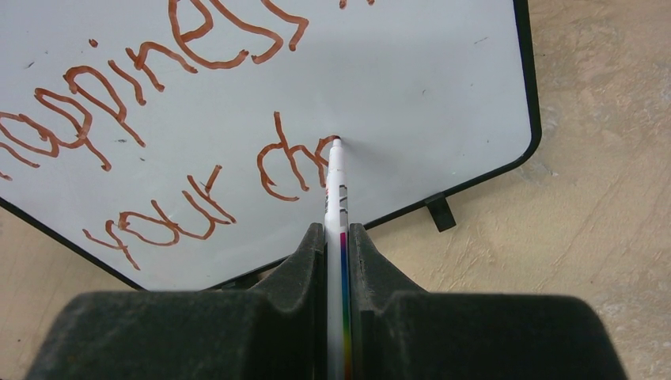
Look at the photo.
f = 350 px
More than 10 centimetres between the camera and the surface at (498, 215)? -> Yes
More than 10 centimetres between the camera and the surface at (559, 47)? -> Yes
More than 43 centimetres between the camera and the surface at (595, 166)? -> No
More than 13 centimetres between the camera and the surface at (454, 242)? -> Yes
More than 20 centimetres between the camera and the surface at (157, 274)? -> Yes
